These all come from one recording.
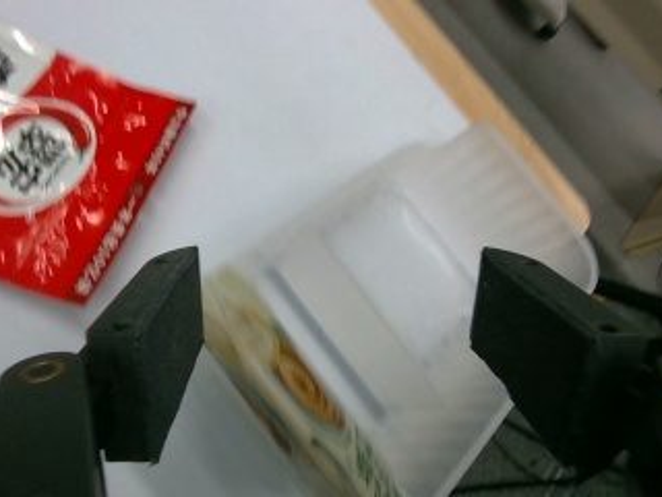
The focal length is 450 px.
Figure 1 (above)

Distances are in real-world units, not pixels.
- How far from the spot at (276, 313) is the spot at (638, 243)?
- about 148.0 centimetres
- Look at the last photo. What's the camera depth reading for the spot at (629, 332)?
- about 6.8 centimetres
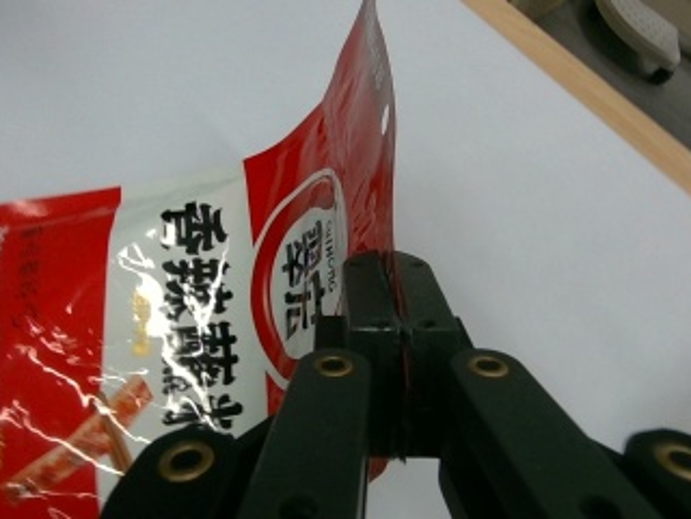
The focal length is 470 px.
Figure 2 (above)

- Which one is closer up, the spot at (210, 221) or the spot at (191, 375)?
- the spot at (191, 375)
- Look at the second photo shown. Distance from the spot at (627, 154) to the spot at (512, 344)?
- about 20.4 centimetres
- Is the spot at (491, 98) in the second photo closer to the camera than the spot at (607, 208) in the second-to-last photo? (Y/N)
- Y
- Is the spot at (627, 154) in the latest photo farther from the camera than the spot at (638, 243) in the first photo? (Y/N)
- N
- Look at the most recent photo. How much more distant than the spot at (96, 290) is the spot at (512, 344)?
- about 5.1 centimetres
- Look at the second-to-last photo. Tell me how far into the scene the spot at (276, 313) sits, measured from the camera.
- about 29.1 centimetres
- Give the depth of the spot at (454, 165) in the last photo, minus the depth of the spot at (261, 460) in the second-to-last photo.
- 4.7 centimetres
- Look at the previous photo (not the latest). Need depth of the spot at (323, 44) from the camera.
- about 39.5 centimetres
